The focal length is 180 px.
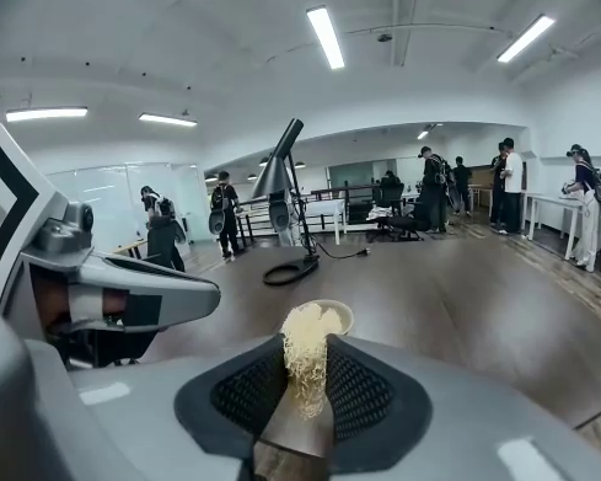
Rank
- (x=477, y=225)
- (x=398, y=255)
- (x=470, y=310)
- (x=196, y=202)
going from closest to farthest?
(x=470, y=310) → (x=398, y=255) → (x=477, y=225) → (x=196, y=202)

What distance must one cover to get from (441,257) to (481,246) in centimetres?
23.3

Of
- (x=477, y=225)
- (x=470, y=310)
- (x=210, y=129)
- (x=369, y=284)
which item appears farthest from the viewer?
(x=210, y=129)

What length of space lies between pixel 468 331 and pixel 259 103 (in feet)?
15.79

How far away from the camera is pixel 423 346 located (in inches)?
9.91

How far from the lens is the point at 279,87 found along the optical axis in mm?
3329

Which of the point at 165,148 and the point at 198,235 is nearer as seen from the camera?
the point at 165,148

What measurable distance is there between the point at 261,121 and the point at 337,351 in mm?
4752

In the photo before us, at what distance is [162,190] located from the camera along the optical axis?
3.92 metres

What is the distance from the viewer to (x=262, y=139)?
13.223 ft

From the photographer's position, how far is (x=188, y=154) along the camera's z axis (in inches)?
169.04

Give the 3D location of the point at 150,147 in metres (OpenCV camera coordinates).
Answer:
(-3.374, -2.103, 3.311)

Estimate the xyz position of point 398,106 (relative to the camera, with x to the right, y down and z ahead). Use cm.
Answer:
(186.8, -261.7, 288.6)

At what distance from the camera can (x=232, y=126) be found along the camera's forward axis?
13.146 feet

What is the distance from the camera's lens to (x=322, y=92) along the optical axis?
322.1cm

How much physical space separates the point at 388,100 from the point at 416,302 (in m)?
4.09

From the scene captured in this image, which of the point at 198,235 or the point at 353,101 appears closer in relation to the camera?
the point at 353,101

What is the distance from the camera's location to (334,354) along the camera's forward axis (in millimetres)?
90

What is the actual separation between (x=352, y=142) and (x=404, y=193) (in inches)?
76.45

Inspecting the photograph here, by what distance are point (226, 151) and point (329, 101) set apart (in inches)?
109.10

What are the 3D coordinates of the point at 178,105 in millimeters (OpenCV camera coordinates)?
(-2656, -2931, 3137)

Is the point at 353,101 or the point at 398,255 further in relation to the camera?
the point at 353,101

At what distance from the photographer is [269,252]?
2.993ft
